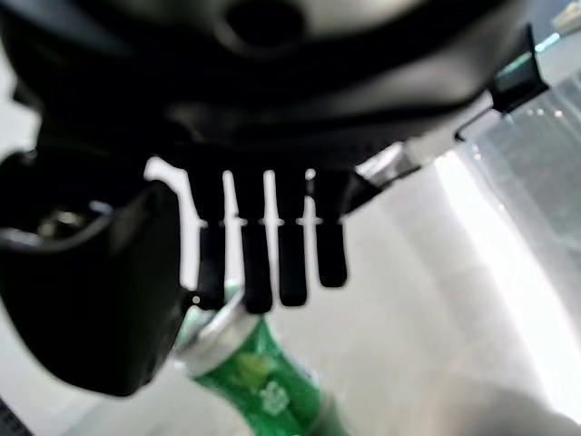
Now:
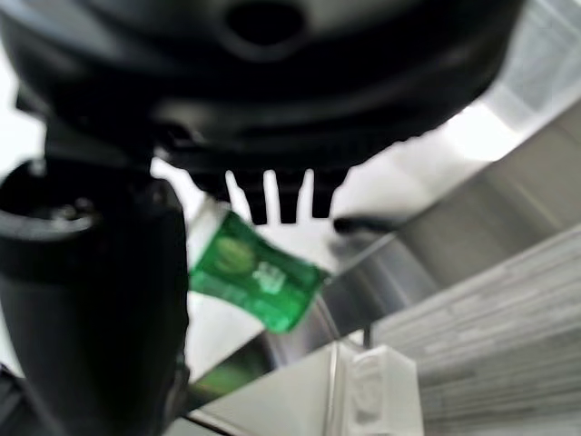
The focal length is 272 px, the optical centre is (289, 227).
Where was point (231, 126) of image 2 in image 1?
on the gripper
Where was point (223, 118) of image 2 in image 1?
on the gripper
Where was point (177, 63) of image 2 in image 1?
on the gripper
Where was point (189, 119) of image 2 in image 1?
on the gripper
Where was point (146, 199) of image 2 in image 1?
on the gripper
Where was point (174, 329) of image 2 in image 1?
on the gripper
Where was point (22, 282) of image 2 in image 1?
on the gripper
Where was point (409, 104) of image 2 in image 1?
on the gripper
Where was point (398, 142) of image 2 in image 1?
on the gripper
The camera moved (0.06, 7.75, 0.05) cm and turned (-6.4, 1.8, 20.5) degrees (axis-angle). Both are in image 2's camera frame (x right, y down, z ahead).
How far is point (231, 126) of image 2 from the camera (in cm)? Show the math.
In image 1: it moves with the camera, so can't triangulate
Depth ≈ 6.6 cm
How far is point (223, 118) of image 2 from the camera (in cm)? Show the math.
In image 1: it moves with the camera, so can't triangulate
Depth ≈ 6.3 cm
